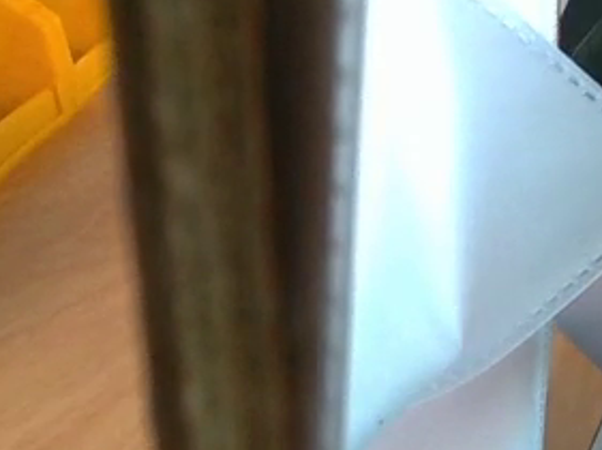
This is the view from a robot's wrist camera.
distance camera point (416, 67)
1) 0.10 meters
2) 0.07 meters
1
distance camera point (37, 266)
1) 0.91 meters
2) 0.49 meters
2
distance camera point (478, 215)
1) 0.11 meters
2) 0.05 meters
3) 0.24 meters
1
distance camera point (470, 146)
1) 0.03 meters
2) 0.11 meters
3) 0.05 meters
2
